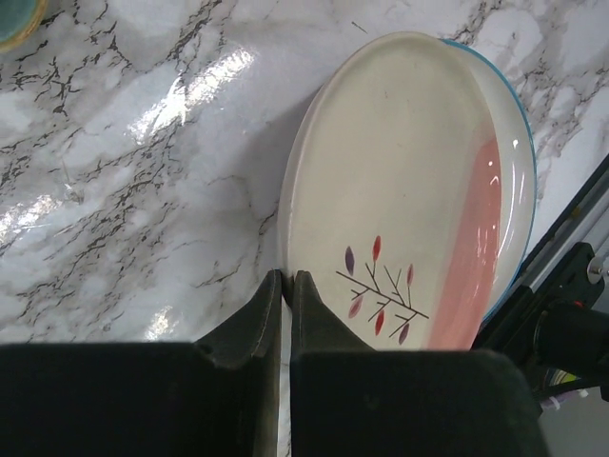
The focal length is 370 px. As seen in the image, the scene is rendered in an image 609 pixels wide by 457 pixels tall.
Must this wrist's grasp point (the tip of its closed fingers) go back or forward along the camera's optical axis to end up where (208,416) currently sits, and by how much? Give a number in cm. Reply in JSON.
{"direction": "back", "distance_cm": 10.4}

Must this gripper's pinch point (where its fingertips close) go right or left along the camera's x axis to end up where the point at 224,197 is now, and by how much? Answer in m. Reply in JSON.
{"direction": "left", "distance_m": 0.043}

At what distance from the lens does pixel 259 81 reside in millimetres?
222

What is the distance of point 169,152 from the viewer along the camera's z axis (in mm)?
204

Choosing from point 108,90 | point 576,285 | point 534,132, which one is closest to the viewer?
point 108,90

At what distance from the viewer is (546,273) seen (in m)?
0.369

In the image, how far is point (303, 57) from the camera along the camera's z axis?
0.764 feet

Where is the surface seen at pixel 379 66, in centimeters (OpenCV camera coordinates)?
(3.5, -8.2, 18.1)

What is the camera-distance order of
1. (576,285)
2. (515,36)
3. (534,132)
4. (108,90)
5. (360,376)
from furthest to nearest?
(576,285)
(534,132)
(515,36)
(108,90)
(360,376)

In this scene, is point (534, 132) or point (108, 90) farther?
point (534, 132)

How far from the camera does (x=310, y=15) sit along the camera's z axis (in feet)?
0.761

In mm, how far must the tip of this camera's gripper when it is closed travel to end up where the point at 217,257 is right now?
87

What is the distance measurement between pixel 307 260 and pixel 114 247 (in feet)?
0.359

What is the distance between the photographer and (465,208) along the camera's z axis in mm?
256

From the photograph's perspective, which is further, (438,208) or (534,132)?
(534,132)

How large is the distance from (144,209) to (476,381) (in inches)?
7.89

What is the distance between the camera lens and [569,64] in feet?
1.156

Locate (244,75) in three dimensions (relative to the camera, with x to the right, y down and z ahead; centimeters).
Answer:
(-3.7, -9.2, 21.8)

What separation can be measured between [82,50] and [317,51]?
13.2 centimetres

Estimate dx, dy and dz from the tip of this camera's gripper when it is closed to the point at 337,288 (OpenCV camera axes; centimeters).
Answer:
(2.1, 0.8, 3.1)

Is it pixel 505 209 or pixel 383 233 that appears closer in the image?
pixel 383 233

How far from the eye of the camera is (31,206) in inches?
7.05

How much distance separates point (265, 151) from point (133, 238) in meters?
0.090

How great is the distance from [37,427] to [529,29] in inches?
16.26

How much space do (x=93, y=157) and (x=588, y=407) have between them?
1.829 ft

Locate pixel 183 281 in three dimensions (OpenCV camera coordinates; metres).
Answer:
(-0.072, 0.028, 0.215)

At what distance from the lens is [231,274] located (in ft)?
0.745
